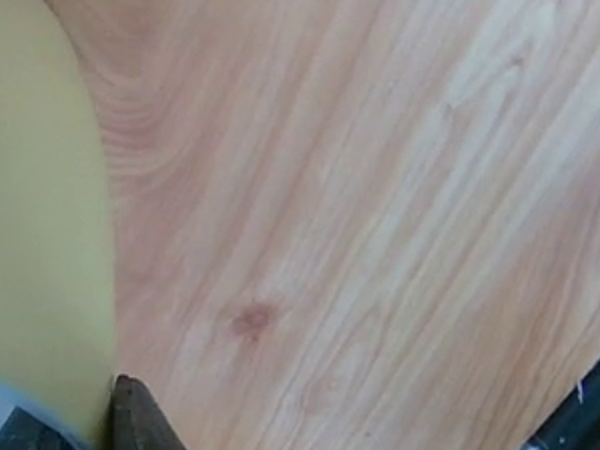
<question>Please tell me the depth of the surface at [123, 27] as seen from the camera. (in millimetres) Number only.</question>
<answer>191</answer>
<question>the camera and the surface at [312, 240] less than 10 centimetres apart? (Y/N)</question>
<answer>N</answer>
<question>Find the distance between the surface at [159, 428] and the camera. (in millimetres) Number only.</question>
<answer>114</answer>
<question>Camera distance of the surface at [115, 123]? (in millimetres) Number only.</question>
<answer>207</answer>
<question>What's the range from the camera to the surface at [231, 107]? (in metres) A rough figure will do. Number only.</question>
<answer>0.21</answer>
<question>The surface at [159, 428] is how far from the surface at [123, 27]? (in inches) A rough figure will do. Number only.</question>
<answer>4</answer>
